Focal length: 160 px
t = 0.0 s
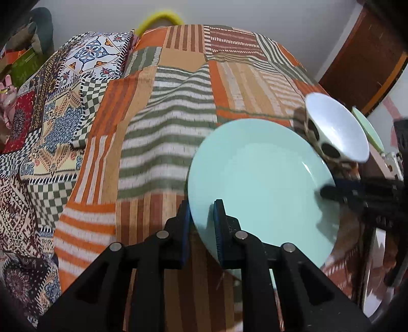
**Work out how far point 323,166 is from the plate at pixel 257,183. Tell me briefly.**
Looks like 10.8 cm.

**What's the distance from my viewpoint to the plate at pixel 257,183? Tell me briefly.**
It's about 14.9 cm away.

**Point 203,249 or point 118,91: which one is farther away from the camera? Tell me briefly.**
Point 118,91.

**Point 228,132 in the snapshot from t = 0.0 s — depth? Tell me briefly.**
I'd say 15.8 cm.

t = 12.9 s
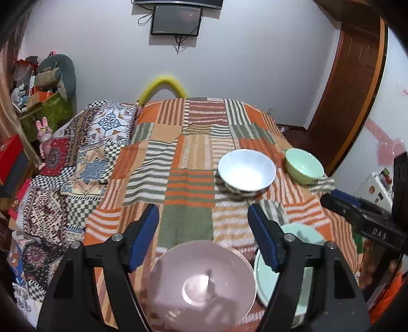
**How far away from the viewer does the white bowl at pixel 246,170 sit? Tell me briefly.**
About 43.1 cm.

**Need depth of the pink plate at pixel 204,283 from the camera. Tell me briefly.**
About 21.5 cm from the camera.

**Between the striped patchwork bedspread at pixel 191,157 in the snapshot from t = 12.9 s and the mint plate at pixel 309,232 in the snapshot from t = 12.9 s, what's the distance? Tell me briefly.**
~37.5 cm

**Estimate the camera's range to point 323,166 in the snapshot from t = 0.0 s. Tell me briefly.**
Somewhere near 16.5 cm.

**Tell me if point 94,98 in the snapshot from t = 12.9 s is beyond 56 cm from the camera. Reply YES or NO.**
YES

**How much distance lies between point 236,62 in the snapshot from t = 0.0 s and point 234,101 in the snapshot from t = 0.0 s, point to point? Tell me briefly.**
Best guess: 17.8 cm.

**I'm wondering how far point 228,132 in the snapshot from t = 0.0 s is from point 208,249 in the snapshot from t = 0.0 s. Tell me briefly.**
It comes to 11.2 cm.

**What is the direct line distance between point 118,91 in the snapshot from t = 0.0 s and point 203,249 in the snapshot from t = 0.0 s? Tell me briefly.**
About 30.7 cm, straight-line.

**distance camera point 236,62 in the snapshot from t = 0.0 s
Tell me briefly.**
It's roughly 30.7 cm from the lens.

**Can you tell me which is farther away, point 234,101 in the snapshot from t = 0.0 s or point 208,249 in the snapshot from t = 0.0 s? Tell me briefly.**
Probably point 234,101 in the snapshot from t = 0.0 s.

